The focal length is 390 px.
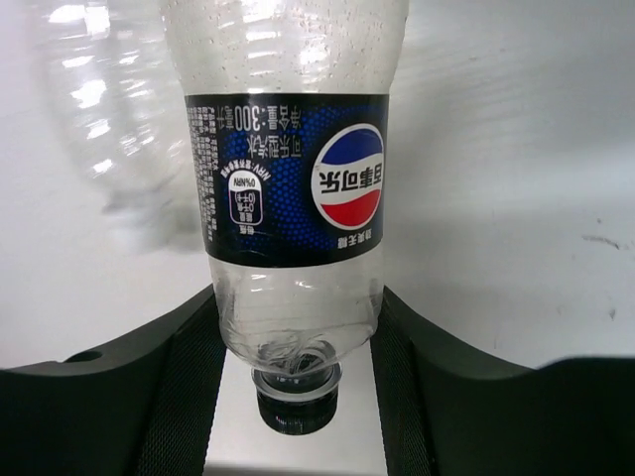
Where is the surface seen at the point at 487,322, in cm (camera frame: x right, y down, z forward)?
(8.7, 4.0, 19.7)

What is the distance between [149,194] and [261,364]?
0.395 feet

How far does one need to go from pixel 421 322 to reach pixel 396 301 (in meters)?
0.018

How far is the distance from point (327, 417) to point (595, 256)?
0.142 metres

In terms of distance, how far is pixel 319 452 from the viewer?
0.250 m

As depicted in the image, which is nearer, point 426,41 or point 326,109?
point 326,109

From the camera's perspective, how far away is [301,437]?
9.84 inches

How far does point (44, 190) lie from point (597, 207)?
1.012ft

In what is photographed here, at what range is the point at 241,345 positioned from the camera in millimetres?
111

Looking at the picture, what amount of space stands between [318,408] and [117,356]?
69mm

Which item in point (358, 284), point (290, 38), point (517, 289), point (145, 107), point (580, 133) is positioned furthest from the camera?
point (145, 107)

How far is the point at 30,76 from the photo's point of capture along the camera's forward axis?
0.734 feet

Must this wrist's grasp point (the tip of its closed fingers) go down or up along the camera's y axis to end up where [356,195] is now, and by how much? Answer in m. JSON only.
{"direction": "up", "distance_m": 0.029}

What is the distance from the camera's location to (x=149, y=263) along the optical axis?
0.788 feet

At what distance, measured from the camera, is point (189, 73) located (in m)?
0.094

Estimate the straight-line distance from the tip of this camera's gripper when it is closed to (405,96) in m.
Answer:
0.100

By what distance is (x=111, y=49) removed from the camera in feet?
0.676

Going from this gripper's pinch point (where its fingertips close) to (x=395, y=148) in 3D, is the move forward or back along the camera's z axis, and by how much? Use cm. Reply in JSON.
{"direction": "forward", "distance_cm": 3.5}

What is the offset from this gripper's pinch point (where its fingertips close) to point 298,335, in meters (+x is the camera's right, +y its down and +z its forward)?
(0.001, 0.009, -0.043)

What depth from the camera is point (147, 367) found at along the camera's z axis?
0.075m

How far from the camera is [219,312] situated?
4.64 inches

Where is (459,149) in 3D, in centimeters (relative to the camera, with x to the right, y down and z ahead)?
(6.5, -4.3, 17.8)

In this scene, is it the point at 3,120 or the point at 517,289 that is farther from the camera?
the point at 3,120

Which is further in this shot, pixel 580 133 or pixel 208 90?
pixel 580 133

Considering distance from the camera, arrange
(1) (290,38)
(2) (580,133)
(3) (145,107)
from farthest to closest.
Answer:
(3) (145,107)
(2) (580,133)
(1) (290,38)

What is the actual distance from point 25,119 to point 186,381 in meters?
0.228

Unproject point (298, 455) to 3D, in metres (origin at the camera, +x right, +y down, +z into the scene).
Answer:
(-0.013, 0.140, 0.255)
